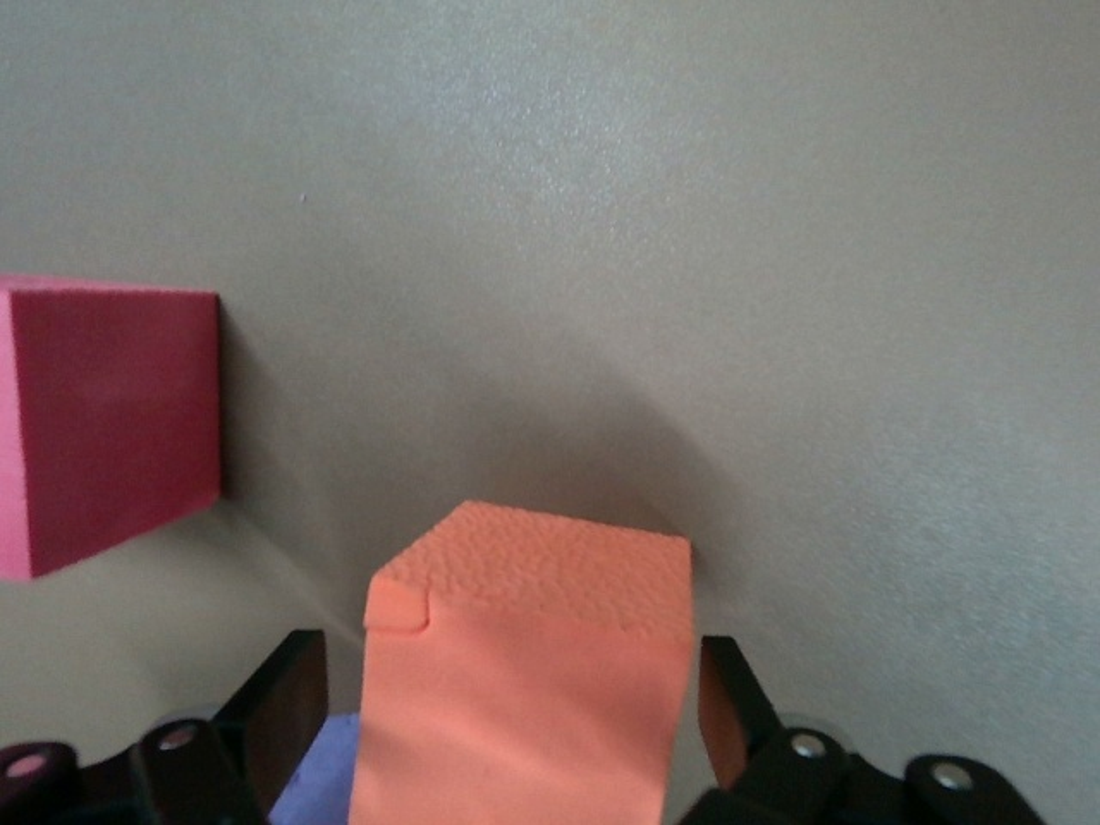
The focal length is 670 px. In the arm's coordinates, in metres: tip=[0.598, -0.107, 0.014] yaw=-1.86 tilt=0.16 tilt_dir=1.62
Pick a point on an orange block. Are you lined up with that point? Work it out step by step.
Orange block: at (525, 688)
Going straight down, the gripper lands at: (513, 671)
Gap right in the image ≈ 0.012 m
Gap up in the image ≈ 0.020 m, ignoring height (the point only appears below the landing spot because of the viewpoint)
Image right, in the arm's axes = (cos(yaw), sin(yaw)) = (cos(-1.86), sin(-1.86)) = (-0.285, -0.958)
Image up, in the arm's axes = (-sin(yaw), cos(yaw)) = (0.958, -0.285)
Move = gap right × image right + gap up × image up = 0.012 × (-0.285, -0.958) + 0.020 × (0.958, -0.285) = (0.016, -0.017) m
Target = tip + move = (0.598, -0.107) + (0.016, -0.017) = (0.614, -0.124) m
Length of the move = √(0.016² + (-0.017)²) = 0.023 m
Lined up (within 0.02 m)? 0.023 ≥ 0.02, so no
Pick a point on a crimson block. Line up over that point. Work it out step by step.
Crimson block: at (105, 421)
Going straight down, the gripper lands at: (513, 671)
Gap right in the image ≈ -0.087 m
Gap up in the image ≈ 0.065 m
Image right, in the arm's axes = (cos(yaw), sin(yaw)) = (cos(-1.86), sin(-1.86)) = (-0.285, -0.958)
Image up, in the arm's axes = (-sin(yaw), cos(yaw)) = (0.958, -0.285)
Move = gap right × image right + gap up × image up = -0.087 × (-0.285, -0.958) + 0.065 × (0.958, -0.285) = (0.087, 0.065) m
Target = tip + move = (0.598, -0.107) + (0.087, 0.065) = (0.685, -0.042) m
Length of the move = √(0.087² + 0.065²) = 0.109 m
Lined up already (within 0.02 m)? 0.109 ≥ 0.02, so no
